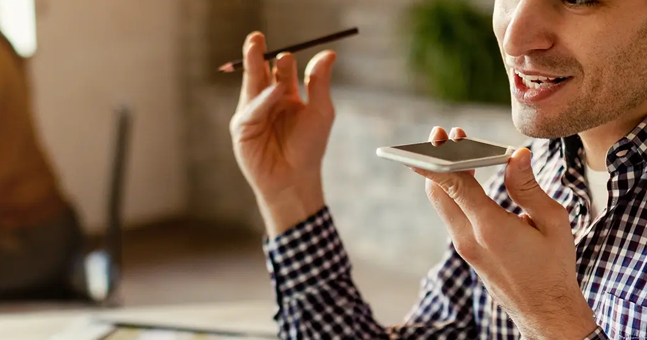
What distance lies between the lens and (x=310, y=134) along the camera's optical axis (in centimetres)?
152

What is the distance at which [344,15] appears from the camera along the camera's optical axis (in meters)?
5.24

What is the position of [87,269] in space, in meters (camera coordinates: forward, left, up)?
(3.31, 0.65, -0.28)

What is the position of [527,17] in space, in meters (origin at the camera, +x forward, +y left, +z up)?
(1.17, -0.19, 0.15)

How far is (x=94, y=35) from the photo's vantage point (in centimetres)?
511

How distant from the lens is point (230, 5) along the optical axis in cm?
543

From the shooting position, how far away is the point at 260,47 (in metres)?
1.48

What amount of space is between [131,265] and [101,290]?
4.66 feet

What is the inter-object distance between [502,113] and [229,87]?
4.65 ft

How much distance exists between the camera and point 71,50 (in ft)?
16.6

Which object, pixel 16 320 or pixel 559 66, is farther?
pixel 16 320

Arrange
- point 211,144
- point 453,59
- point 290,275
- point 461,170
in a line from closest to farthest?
point 461,170 < point 290,275 < point 453,59 < point 211,144

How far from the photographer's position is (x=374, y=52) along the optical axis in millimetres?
5151

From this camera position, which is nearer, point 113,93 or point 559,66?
point 559,66

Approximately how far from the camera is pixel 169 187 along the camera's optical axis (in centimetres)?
547

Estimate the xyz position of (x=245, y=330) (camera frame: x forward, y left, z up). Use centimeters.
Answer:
(188, 12, -25)

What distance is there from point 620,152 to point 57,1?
4041 mm

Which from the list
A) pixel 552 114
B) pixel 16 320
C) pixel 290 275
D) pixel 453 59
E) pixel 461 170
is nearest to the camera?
pixel 461 170

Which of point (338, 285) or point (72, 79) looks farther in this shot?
point (72, 79)

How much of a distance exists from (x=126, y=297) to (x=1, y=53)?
133cm

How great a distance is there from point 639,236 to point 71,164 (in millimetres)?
4137

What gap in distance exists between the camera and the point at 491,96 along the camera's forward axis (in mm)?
4562

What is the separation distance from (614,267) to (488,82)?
11.1 ft
